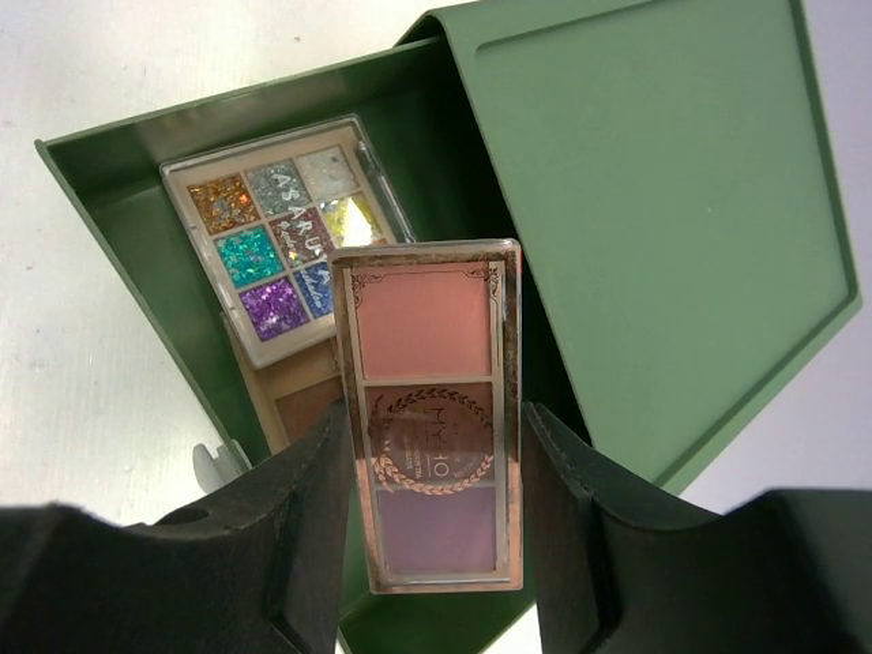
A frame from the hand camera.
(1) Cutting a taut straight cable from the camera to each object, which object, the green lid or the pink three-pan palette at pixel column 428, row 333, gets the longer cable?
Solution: the green lid
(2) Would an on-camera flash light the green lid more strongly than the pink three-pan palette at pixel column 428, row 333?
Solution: no
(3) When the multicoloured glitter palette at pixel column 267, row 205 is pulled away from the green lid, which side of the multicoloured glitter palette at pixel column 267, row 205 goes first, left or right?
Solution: left
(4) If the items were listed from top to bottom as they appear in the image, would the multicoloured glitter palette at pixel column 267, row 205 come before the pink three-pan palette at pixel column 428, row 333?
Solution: yes
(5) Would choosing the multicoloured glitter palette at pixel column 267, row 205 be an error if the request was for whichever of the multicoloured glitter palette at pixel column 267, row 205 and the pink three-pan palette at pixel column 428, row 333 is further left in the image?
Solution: no
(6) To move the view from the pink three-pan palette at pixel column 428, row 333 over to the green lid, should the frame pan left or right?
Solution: right
